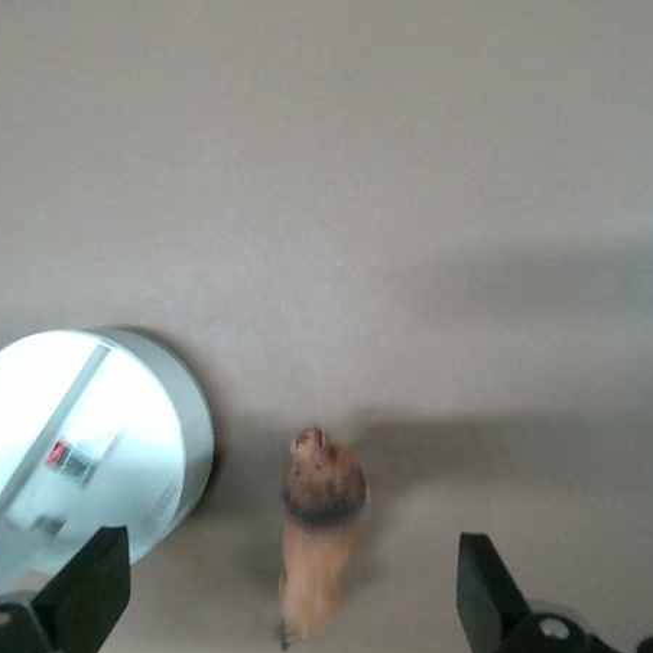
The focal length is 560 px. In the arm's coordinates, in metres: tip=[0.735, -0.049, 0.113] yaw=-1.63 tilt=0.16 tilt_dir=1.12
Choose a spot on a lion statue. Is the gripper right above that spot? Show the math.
Lion statue: at (321, 542)
Going straight down, the gripper lands at: (319, 518)
Error right in the picture ≈ -0.001 m
Error up in the picture ≈ -0.012 m
Picture right, in the arm's axes = (cos(yaw), sin(yaw)) = (cos(-1.63), sin(-1.63)) = (-0.059, -0.998)
Picture up, in the arm's axes = (-sin(yaw), cos(yaw)) = (0.998, -0.059)
Move = error right · picture right + error up · picture up = -0.001 · (-0.059, -0.998) + (-0.012) · (0.998, -0.059) = (-0.012, 0.002) m
Goal = tip + move = (0.735, -0.049) + (-0.012, 0.002) = (0.723, -0.047) m
Distance to move = √((-0.012)² + 0.002²) = 0.012 m
Lined up (within 0.02 m)? 0.012 < 0.02, so yes
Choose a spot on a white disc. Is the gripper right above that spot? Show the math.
White disc: at (81, 435)
Going straight down, the gripper lands at: (319, 518)
Error right in the picture ≈ -0.124 m
Error up in the picture ≈ 0.023 m
Picture right, in the arm's axes = (cos(yaw), sin(yaw)) = (cos(-1.63), sin(-1.63)) = (-0.059, -0.998)
Picture up, in the arm's axes = (-sin(yaw), cos(yaw)) = (0.998, -0.059)
Move = error right · picture right + error up · picture up = -0.124 · (-0.059, -0.998) + 0.023 · (0.998, -0.059) = (0.030, 0.122) m
Goal = tip + move = (0.735, -0.049) + (0.030, 0.122) = (0.765, 0.073) m
Distance to move = √(0.030² + 0.122²) = 0.126 m
Lined up (within 0.02 m)? 0.126 ≥ 0.02, so no
